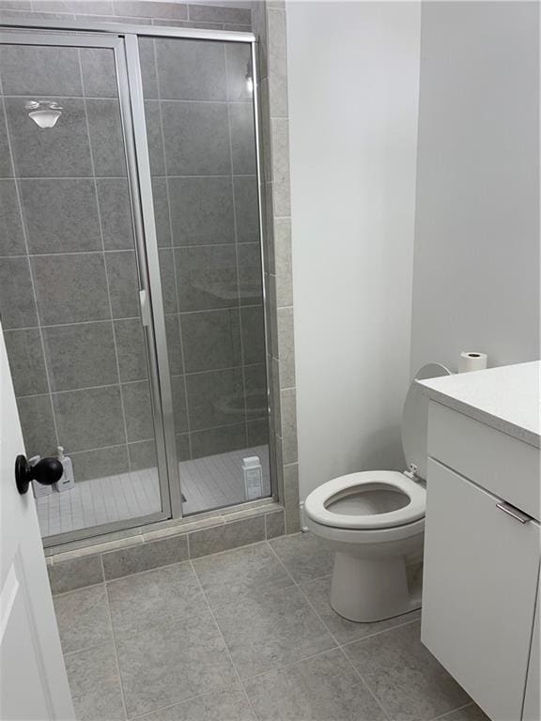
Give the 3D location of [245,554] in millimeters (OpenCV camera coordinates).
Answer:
(-104, 808, 2281)

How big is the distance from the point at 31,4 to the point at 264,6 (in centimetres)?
105

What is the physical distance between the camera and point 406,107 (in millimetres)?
2137

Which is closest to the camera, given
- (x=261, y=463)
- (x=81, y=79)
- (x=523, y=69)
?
(x=523, y=69)

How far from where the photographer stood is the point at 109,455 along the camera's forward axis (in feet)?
8.43

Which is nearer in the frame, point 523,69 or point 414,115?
point 523,69

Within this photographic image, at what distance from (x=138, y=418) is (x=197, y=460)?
0.35 m

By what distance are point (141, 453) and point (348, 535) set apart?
3.65 feet

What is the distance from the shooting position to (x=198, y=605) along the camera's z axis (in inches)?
78.5

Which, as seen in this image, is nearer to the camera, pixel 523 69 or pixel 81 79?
pixel 523 69

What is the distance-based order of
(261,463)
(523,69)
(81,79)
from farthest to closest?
(261,463)
(81,79)
(523,69)

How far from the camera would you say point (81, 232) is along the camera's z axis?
227 centimetres

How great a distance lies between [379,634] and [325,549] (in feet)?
1.60

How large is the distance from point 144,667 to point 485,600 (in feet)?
3.57

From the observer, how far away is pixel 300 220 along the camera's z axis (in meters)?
2.12

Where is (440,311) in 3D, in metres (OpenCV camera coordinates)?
(0.68, -0.20, 2.19)

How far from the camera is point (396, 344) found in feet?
7.89

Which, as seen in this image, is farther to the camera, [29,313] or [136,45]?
[29,313]

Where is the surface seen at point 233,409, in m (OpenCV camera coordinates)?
(-0.16, 0.21, 2.37)

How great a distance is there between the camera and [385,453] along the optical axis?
8.23 ft

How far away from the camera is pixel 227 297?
7.36 feet

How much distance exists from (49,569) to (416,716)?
1.36 meters

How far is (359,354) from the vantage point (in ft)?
7.72
